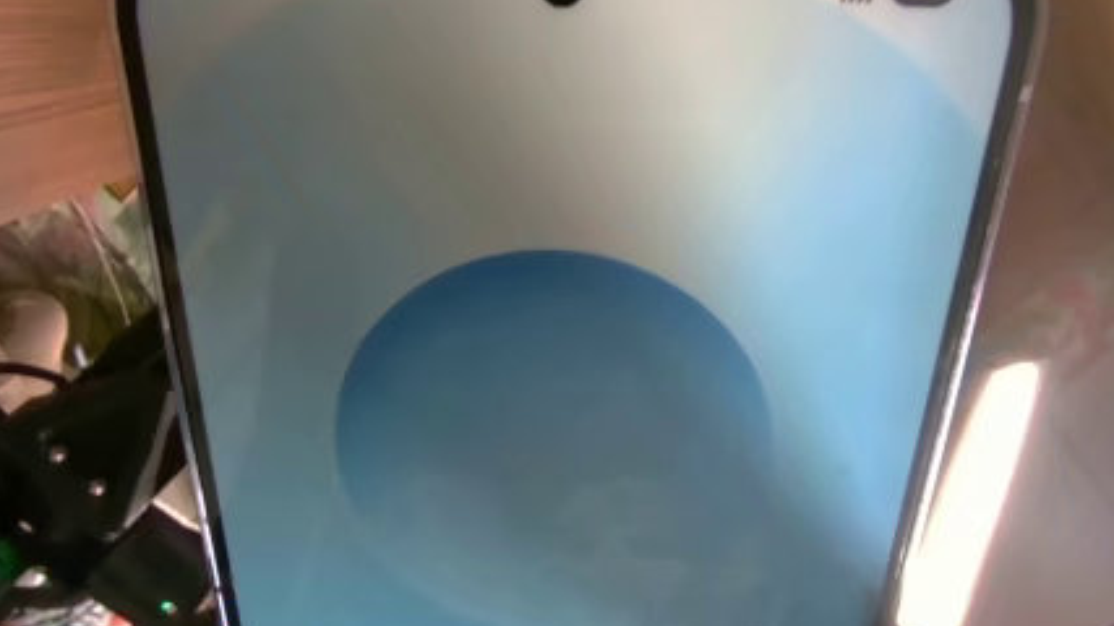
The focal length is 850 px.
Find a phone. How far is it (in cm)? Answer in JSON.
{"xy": [572, 149], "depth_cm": 6.8}
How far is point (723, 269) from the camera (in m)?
0.072
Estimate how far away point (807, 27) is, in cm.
6.3
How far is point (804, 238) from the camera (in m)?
0.070
